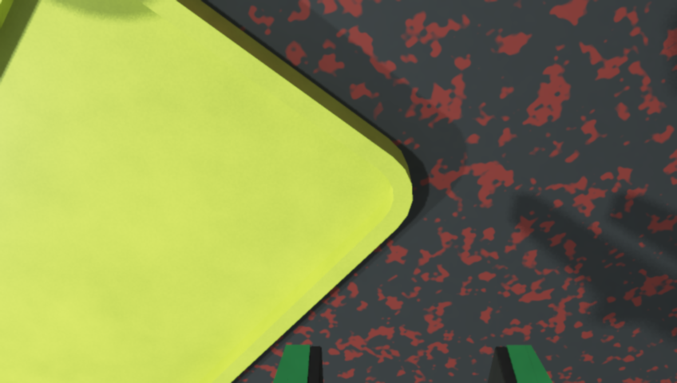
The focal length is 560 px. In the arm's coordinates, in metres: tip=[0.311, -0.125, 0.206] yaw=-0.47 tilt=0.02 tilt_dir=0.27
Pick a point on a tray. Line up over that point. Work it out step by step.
Tray: pixel (170, 193)
Going straight down, the gripper lands at: (372, 99)
Error right in the picture ~ -0.078 m
Error up in the picture ~ -0.036 m
Picture right, in the arm's axes = (cos(yaw), sin(yaw)) = (cos(-0.47), sin(-0.47)) = (0.892, -0.453)
Picture up, in the arm's axes = (-sin(yaw), cos(yaw)) = (0.453, 0.892)
Move = error right * picture right + error up * picture up = -0.078 * (0.892, -0.453) + (-0.036) * (0.453, 0.892) = (-0.086, 0.003) m
Target = tip + move = (0.311, -0.125) + (-0.086, 0.003) = (0.225, -0.122) m
Length of the move = sqrt((-0.086)**2 + 0.003**2) = 0.086 m
Lined up before the move (within 0.02 m)? 0.086 >= 0.02, so no
